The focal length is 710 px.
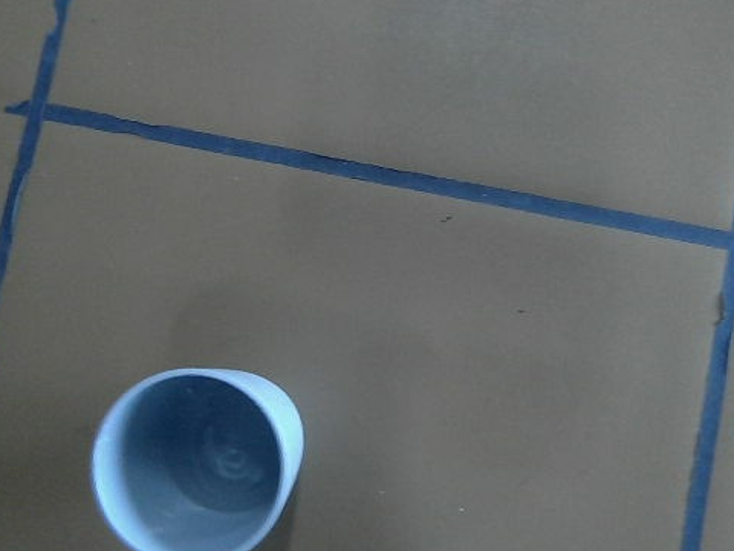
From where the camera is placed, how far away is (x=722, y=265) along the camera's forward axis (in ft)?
1.246

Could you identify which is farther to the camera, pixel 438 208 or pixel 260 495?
pixel 438 208

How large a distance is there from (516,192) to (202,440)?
0.216m

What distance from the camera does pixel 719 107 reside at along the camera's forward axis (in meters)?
0.385

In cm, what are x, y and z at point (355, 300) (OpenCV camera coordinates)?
(-0.6, 1.4, 39.2)

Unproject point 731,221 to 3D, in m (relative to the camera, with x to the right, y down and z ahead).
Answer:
(0.201, -0.030, 0.381)

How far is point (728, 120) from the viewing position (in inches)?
15.13

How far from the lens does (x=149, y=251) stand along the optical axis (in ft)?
1.319

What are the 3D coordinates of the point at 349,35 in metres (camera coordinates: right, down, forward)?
(-0.010, -0.136, 0.403)

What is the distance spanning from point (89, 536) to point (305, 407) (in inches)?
5.37

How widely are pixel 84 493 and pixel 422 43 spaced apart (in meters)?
0.312

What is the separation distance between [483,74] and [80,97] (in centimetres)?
23.1

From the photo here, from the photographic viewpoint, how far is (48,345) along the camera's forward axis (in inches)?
15.84

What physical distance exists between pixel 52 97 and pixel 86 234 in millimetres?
83

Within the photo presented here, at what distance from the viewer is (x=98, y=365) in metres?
0.400

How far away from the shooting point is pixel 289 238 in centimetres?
39.7

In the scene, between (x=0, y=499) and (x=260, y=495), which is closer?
(x=260, y=495)

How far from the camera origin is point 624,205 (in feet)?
1.265

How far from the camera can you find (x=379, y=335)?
0.390 m

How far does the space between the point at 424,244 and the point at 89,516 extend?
0.236 m
